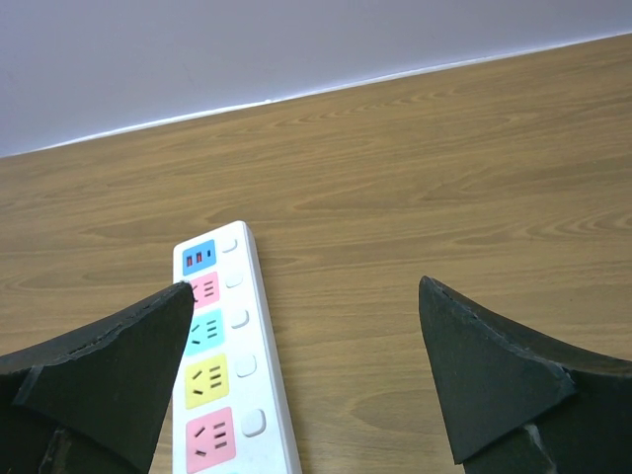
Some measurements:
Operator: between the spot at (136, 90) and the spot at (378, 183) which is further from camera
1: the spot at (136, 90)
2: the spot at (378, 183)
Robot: 1
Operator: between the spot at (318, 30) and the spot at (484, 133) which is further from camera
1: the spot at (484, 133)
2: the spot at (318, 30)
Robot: 2
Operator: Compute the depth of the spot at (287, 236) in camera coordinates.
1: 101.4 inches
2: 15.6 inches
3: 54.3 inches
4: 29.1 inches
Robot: 2
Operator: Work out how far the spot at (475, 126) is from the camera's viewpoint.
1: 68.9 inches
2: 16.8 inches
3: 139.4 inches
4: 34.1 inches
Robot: 2
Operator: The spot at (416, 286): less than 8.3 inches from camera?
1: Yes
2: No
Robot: 2
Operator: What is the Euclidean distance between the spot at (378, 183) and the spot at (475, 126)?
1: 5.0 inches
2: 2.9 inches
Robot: 1
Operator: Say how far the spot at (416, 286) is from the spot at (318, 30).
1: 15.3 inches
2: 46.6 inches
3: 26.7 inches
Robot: 1
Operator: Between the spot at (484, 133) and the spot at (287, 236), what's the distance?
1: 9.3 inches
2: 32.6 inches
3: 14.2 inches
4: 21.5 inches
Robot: 1
